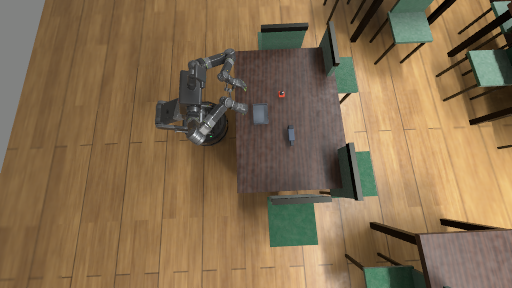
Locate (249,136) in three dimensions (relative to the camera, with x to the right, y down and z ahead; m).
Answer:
(-0.057, -0.066, 1.636)

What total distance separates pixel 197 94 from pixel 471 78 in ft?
11.847

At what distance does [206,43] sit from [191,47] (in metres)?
0.224

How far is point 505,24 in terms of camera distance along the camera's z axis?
2.214 metres

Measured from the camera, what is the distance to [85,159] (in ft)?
7.735

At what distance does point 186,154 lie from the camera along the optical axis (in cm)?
235.9

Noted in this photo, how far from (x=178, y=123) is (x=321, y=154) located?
72.04 inches

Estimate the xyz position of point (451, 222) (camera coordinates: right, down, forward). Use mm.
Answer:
(2116, 850, 2024)

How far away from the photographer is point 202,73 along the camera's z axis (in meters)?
1.292

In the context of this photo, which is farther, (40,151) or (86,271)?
(40,151)

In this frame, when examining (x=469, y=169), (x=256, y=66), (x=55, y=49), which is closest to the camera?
(x=256, y=66)

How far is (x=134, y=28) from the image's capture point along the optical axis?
279.8 cm

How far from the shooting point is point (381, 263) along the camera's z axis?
81.14 inches

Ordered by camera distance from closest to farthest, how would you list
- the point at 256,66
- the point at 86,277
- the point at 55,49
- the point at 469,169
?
the point at 256,66
the point at 86,277
the point at 469,169
the point at 55,49

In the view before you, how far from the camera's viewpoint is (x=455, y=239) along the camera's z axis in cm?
143.5

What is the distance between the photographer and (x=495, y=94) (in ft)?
8.198

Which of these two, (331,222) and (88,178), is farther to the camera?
(88,178)

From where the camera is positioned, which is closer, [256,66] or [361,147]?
[256,66]

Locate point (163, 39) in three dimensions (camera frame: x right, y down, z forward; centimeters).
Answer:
(-136.0, -153.7, 274.9)

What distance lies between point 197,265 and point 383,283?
1820 mm

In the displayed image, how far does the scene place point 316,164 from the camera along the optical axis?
1.575 m

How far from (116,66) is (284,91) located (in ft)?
8.218

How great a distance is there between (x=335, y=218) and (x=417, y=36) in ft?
7.657
